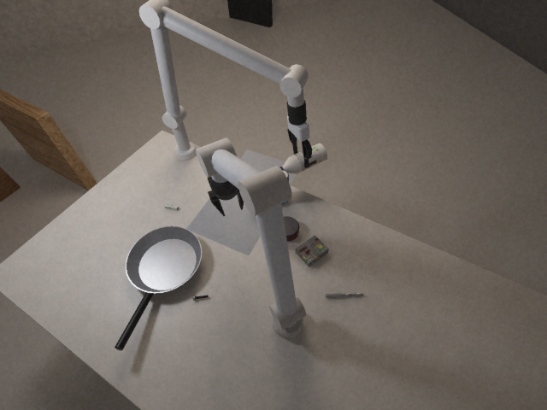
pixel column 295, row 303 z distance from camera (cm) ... 83.6
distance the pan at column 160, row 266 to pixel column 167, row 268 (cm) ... 2.7
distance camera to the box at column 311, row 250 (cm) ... 106.3
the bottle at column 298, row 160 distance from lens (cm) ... 115.1
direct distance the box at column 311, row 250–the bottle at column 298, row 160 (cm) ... 32.0
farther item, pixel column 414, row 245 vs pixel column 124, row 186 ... pixel column 124, row 186
